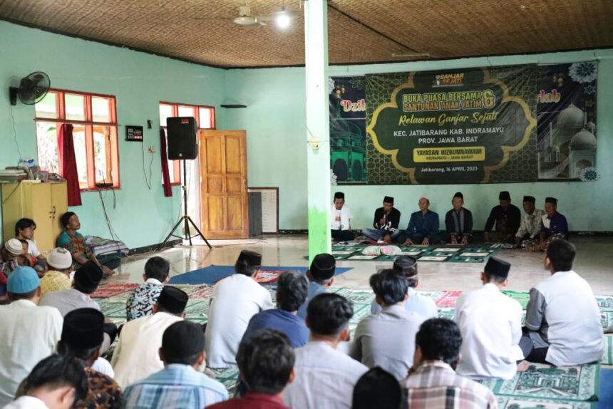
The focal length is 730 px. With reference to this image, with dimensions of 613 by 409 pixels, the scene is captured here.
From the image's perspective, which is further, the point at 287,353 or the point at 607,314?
the point at 607,314

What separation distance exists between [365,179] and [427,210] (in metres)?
1.41

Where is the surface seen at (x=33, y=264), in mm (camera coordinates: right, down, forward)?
(-2893, 639, 7727)

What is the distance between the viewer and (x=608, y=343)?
5105 mm

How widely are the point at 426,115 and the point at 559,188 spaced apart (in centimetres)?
241

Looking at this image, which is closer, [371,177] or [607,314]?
[607,314]

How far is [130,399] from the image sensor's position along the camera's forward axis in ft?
8.19

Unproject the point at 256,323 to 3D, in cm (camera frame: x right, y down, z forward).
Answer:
(-26, 60, 371)

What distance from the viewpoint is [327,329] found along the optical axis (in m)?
2.80

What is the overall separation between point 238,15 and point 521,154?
5.50 metres

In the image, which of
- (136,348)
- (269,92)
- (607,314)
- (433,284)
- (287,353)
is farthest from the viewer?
(269,92)

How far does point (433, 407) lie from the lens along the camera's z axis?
8.16 ft

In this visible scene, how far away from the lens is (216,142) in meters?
12.3

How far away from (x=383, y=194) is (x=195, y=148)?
3414mm

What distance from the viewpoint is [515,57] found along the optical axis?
11680mm

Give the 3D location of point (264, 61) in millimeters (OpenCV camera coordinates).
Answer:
(-715, -2409, 12273)

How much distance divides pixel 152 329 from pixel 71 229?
5409 millimetres

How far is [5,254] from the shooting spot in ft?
25.2

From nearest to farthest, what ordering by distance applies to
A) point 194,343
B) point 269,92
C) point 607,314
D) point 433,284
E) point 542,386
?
point 194,343
point 542,386
point 607,314
point 433,284
point 269,92

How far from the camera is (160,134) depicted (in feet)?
36.3

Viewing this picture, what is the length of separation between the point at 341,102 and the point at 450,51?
2.09 m

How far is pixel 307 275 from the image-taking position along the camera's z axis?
15.2 feet

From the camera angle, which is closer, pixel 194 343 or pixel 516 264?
pixel 194 343
